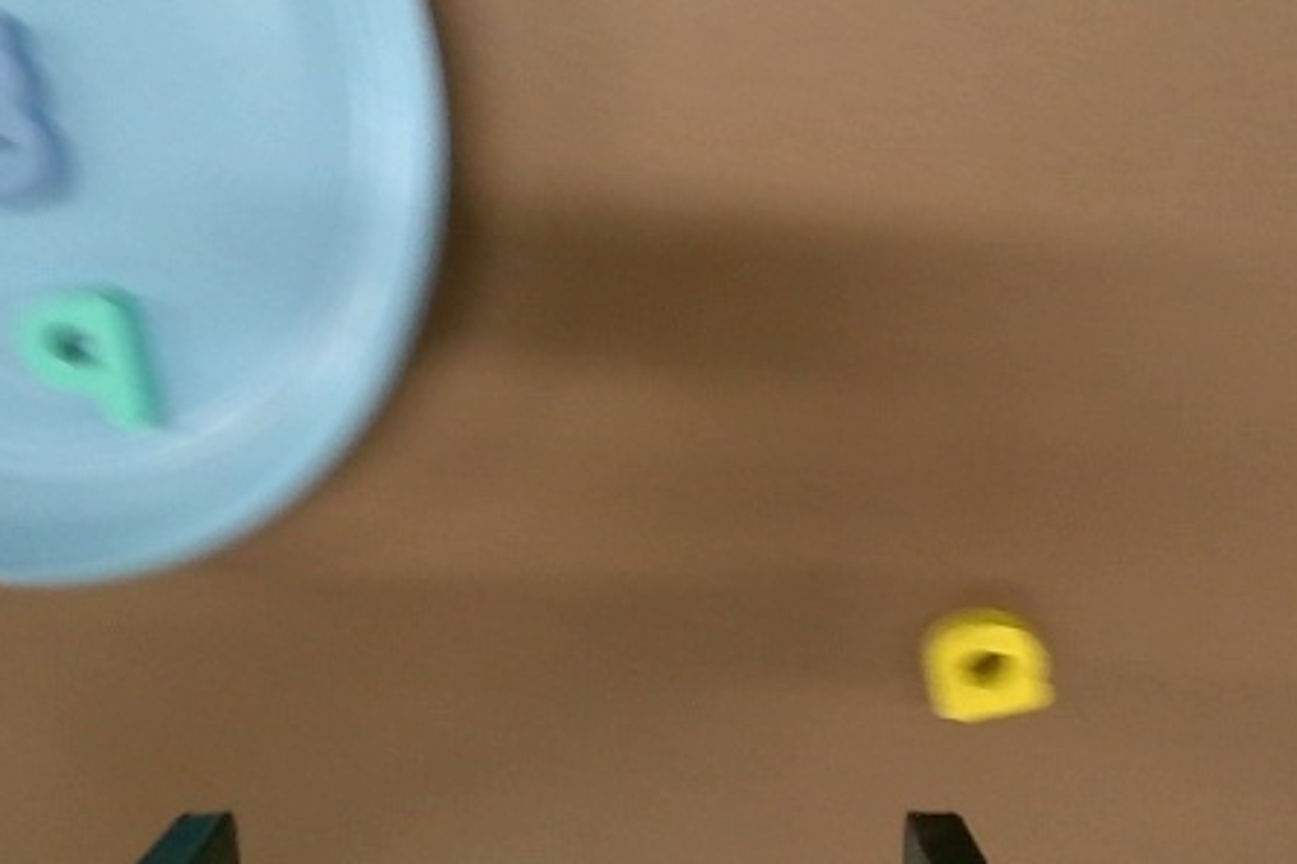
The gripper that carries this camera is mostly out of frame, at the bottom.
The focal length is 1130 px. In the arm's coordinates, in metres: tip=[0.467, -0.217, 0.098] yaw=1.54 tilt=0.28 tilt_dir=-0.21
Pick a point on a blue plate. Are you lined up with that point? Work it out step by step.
Blue plate: at (77, 91)
Where the gripper would land: (622, 518)
Gap right in the image ~ -0.108 m
Gap up in the image ~ 0.098 m
Image right, in the arm's axes = (cos(yaw), sin(yaw)) = (cos(1.54), sin(1.54)) = (0.031, 1.000)
Image up, in the arm's axes = (-sin(yaw), cos(yaw)) = (-1.000, 0.031)
Move = gap right * image right + gap up * image up = -0.108 * (0.031, 1.000) + 0.098 * (-1.000, 0.031) = (-0.101, -0.105) m
Target = tip + move = (0.467, -0.217) + (-0.101, -0.105) = (0.366, -0.322) m
Length of the move = sqrt((-0.101)**2 + (-0.105)**2) = 0.146 m
Lined up (within 0.02 m)? 0.146 >= 0.02, so no
